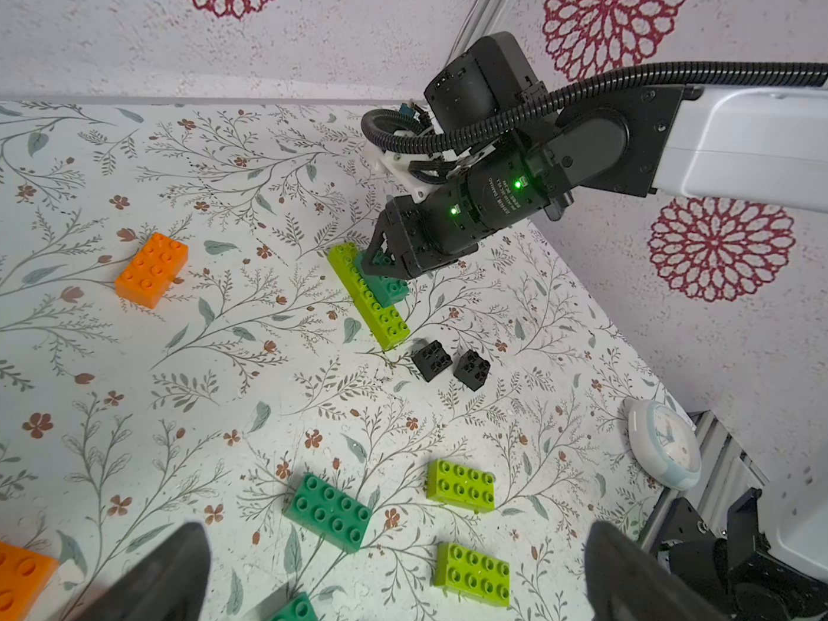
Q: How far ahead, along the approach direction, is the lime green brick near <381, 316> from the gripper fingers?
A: about 33.1 centimeters
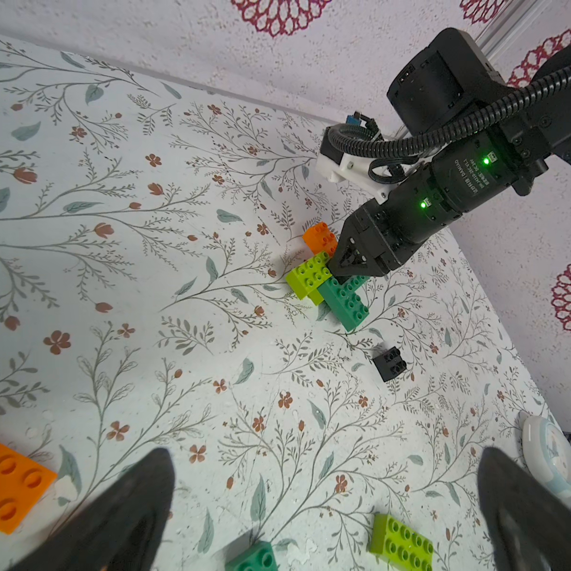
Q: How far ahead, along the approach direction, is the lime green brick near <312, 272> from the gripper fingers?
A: about 28.4 centimeters
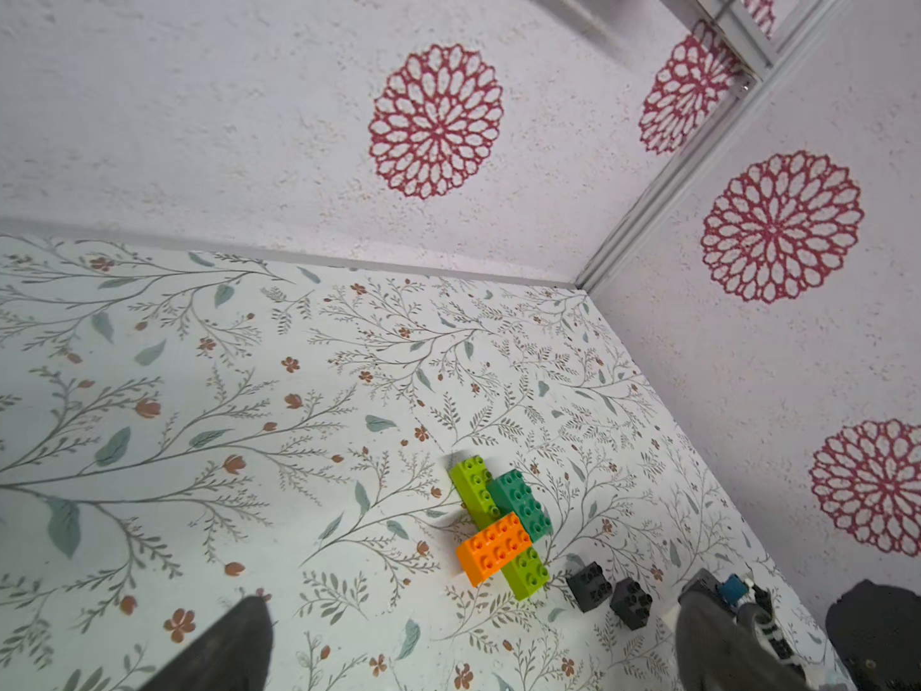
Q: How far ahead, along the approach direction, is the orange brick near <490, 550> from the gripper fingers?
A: about 19.4 centimeters
